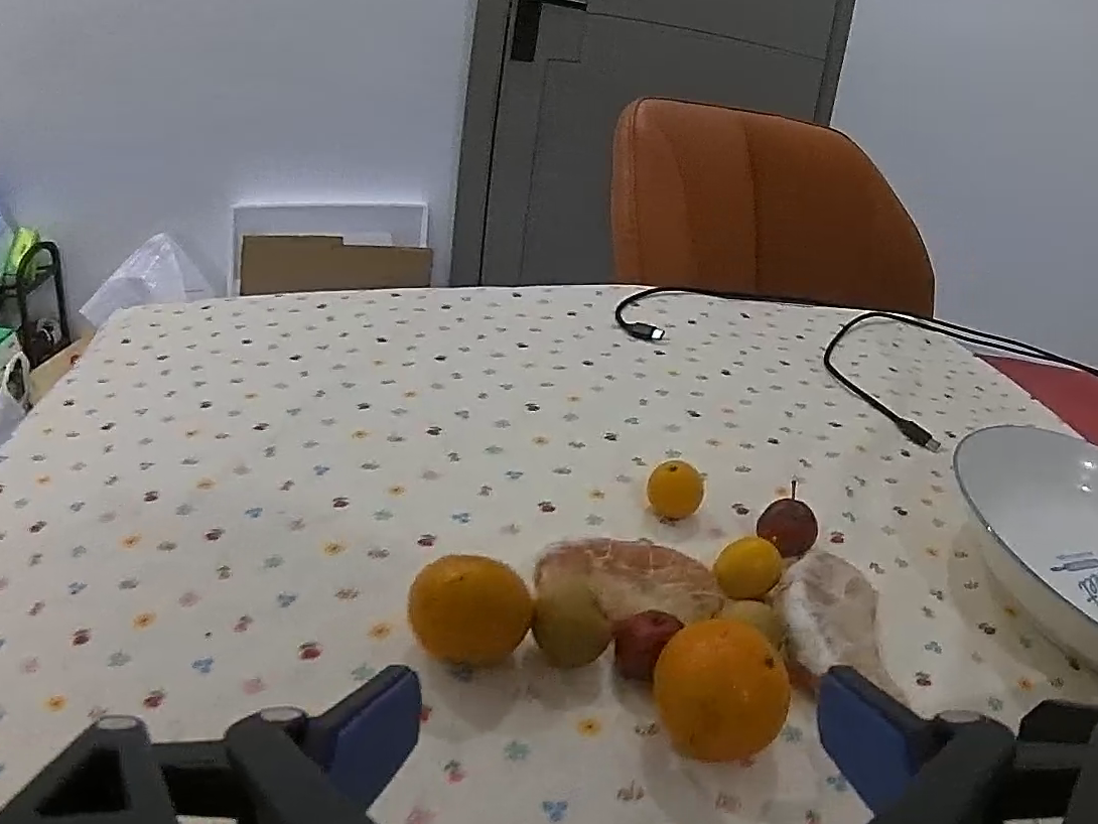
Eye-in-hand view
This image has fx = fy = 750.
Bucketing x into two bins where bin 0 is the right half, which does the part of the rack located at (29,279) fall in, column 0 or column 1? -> Column 1
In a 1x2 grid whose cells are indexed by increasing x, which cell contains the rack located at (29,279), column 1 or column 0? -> Column 0
